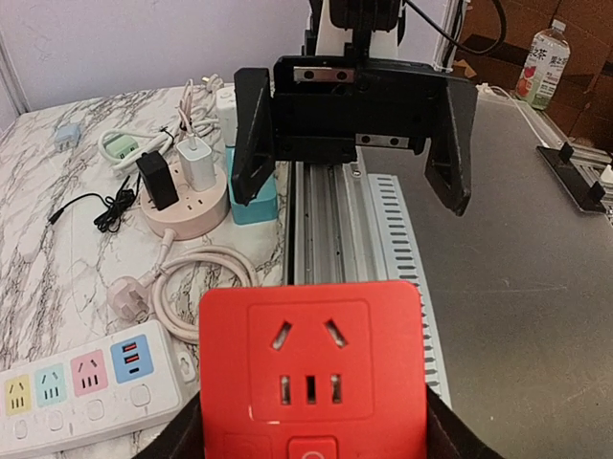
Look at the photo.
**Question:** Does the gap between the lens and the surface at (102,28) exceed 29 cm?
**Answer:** yes

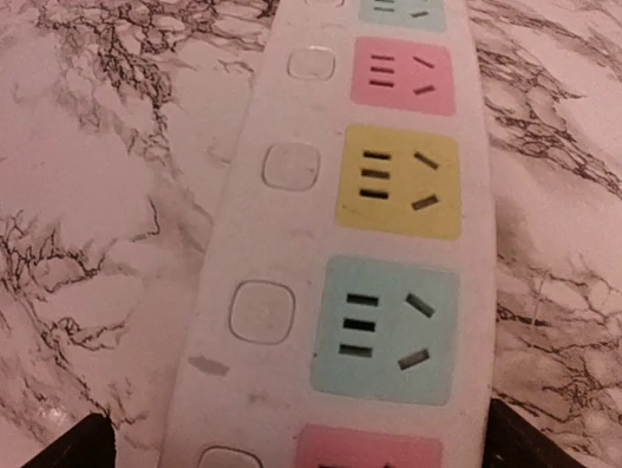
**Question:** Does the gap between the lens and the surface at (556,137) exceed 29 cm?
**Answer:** no

